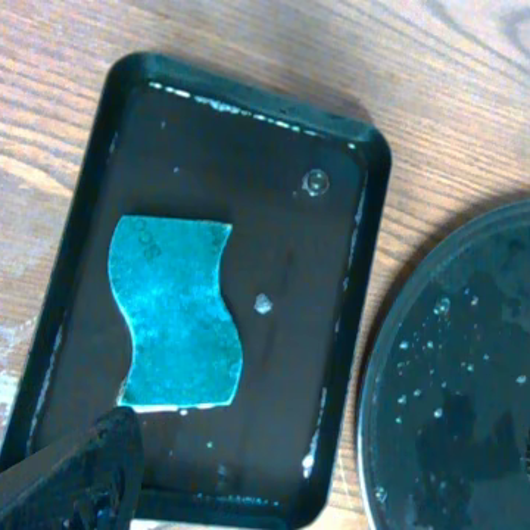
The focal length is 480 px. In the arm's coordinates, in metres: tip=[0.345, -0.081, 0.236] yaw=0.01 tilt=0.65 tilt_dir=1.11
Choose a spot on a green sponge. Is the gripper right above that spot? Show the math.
Green sponge: pixel (164, 259)
Going straight down, the gripper lands at: (221, 355)
Error right in the picture: about -0.037 m
Error up in the picture: about 0.058 m
Picture right, in the arm's axes = (cos(yaw), sin(yaw)) = (cos(0.01), sin(0.01)) = (1.000, 0.010)
Picture up, in the arm's axes = (-sin(yaw), cos(yaw)) = (-0.010, 1.000)
Move = error right * picture right + error up * picture up = -0.037 * (1.000, 0.010) + 0.058 * (-0.010, 1.000) = (-0.038, 0.058) m
Target = tip + move = (0.345, -0.081) + (-0.038, 0.058) = (0.307, -0.023) m
Length of the move = sqrt((-0.038)^2 + 0.058^2) = 0.069 m
Lined up (within 0.02 m)? 0.069 >= 0.02, so no
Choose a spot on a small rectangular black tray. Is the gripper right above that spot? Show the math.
Small rectangular black tray: pixel (206, 146)
Going straight down, the gripper lands at: (221, 355)
Error right in the picture: about -0.014 m
Error up in the picture: about 0.141 m
Picture right, in the arm's axes = (cos(yaw), sin(yaw)) = (cos(0.01), sin(0.01)) = (1.000, 0.010)
Picture up, in the arm's axes = (-sin(yaw), cos(yaw)) = (-0.010, 1.000)
Move = error right * picture right + error up * picture up = -0.014 * (1.000, 0.010) + 0.141 * (-0.010, 1.000) = (-0.015, 0.141) m
Target = tip + move = (0.345, -0.081) + (-0.015, 0.141) = (0.330, 0.060) m
Length of the move = sqrt((-0.015)^2 + 0.141^2) = 0.142 m
Lined up (within 0.02 m)? 0.142 >= 0.02, so no
